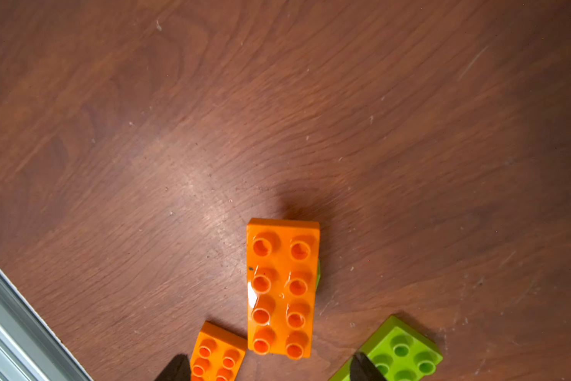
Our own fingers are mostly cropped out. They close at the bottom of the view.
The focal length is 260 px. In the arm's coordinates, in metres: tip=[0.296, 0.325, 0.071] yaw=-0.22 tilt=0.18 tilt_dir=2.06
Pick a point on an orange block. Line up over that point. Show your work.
Orange block: at (281, 287)
Spot straight below the gripper: (281, 319)
Offset right in the picture ≈ 0.000 m
Offset up in the picture ≈ 0.015 m
Picture right, in the arm's axes = (cos(yaw), sin(yaw)) = (cos(-0.22), sin(-0.22)) = (0.976, -0.218)
Picture up, in the arm's axes = (-sin(yaw), cos(yaw)) = (0.218, 0.976)
Move = offset right × picture right + offset up × picture up = 0.000 × (0.976, -0.218) + 0.015 × (0.218, 0.976) = (0.003, 0.015) m
New position = tip + move = (0.296, 0.325) + (0.003, 0.015) = (0.299, 0.340) m
Length of the move = √(0.003² + 0.015²) = 0.015 m
Already lined up (within 0.02 m)? 0.015 < 0.02, so yes
